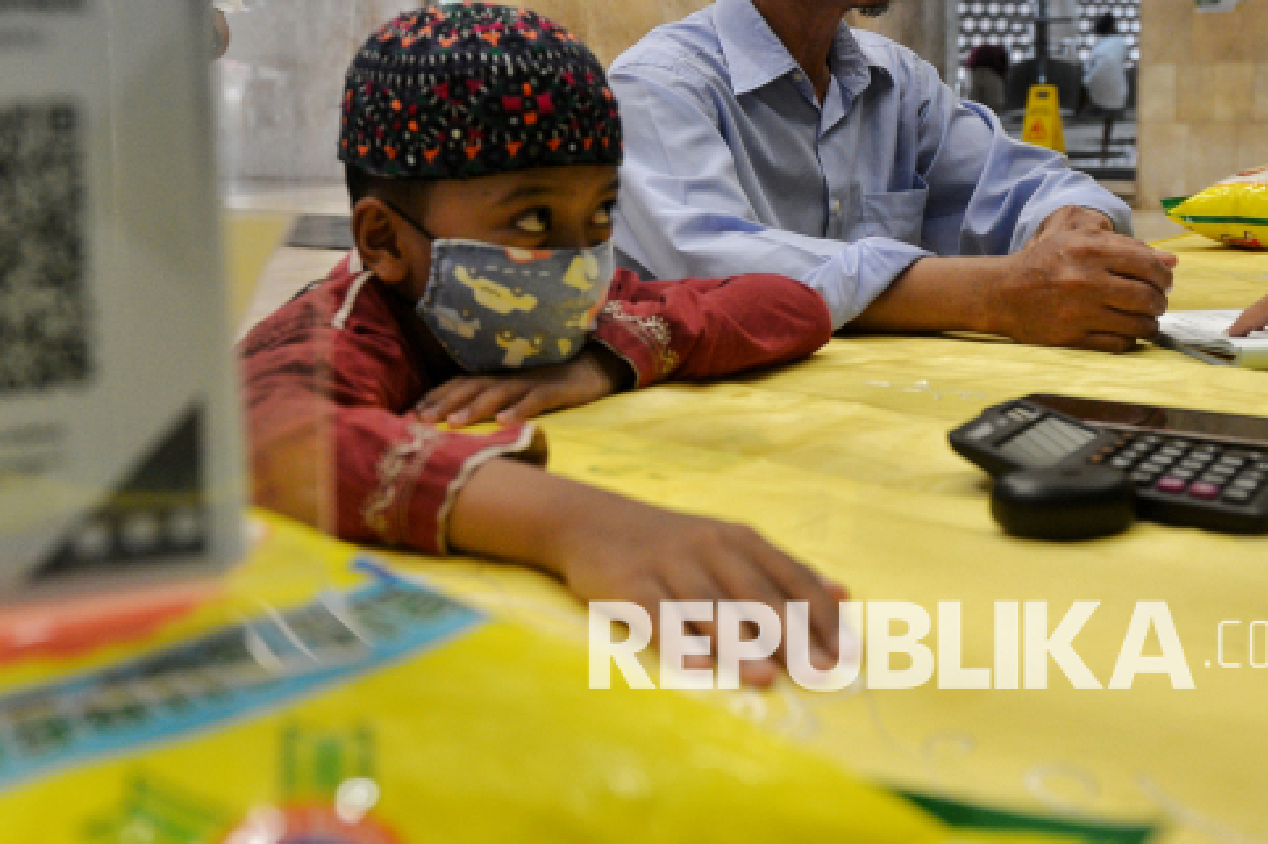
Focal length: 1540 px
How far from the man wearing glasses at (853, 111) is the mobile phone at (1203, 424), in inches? Approx. 33in.
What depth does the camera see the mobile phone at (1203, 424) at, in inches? Approx. 33in.
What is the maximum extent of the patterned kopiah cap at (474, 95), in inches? Approx. 6in.
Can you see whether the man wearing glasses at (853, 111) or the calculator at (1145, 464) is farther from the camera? The man wearing glasses.
